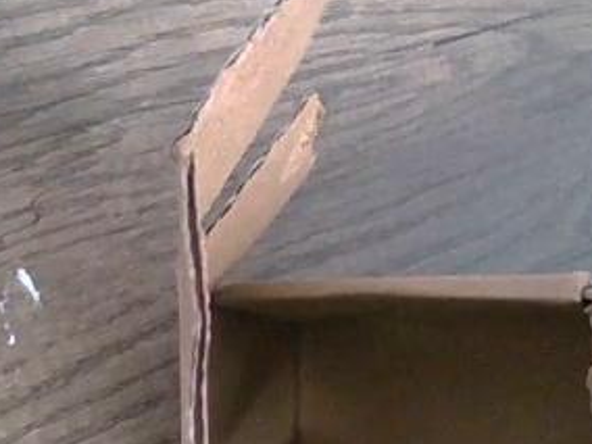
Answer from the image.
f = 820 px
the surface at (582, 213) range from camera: 37cm
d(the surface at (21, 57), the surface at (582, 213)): 25cm
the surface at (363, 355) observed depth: 25cm
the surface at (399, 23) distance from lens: 33cm
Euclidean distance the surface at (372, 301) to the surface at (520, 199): 15cm
